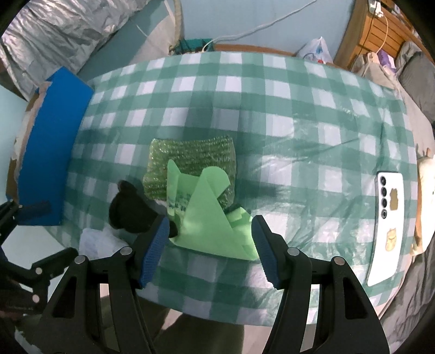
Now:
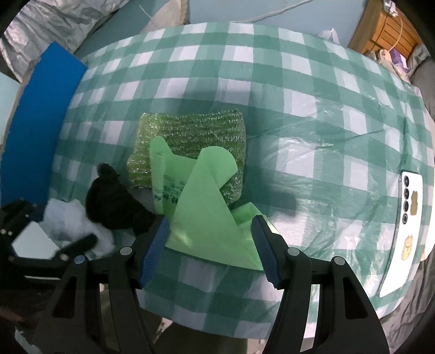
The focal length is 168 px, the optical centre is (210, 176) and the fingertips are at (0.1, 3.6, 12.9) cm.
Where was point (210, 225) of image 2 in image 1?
[211, 224]
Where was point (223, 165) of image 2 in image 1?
[219, 180]
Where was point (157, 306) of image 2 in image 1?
[168, 299]
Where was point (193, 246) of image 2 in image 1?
[198, 243]
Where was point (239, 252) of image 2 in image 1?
[235, 246]
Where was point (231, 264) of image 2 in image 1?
[229, 256]
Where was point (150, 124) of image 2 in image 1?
[160, 149]
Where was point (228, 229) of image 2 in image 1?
[224, 228]
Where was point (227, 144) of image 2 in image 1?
[221, 163]
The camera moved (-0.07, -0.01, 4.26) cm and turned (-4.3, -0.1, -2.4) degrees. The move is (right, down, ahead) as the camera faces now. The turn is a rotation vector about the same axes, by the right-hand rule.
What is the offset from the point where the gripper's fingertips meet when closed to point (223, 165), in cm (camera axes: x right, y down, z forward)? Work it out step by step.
Same point in image 1: (219, 180)
Lens distortion: small
Without the rotation = (219, 180) rotated by (4.3, 0.1, 2.4) degrees = (219, 168)
Shift in x = 219 − 223 = -4 px, too small to triangulate
Depth by eye ≈ 12.2 cm
Right of the camera = (x − centre x) × depth / focal length = (223 − 210) × 12.2 / 168 = 0.9 cm
Down from the camera = (y − centre y) × depth / focal length = (165 − 176) × 12.2 / 168 = -0.8 cm
Offset = (right, down, depth) − fingertips = (0.9, -0.8, 12.2) − (0.1, 3.6, 12.9) = (0.8, -4.4, -0.7) cm
Would the fingertips close on that exact spot? no
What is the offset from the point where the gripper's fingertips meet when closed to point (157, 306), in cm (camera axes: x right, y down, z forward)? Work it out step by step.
Same point in image 1: (168, 299)
Lens distortion: too large to triangulate
Depth by eye ≈ 13.6 cm
Right of the camera ≈ -5.9 cm
Down from the camera ≈ 14.3 cm
Offset = (right, down, depth) − fingertips = (-5.9, 14.3, 13.6) − (0.1, 3.6, 12.9) = (-6.0, 10.7, 0.7) cm
Would the fingertips close on that exact spot? no
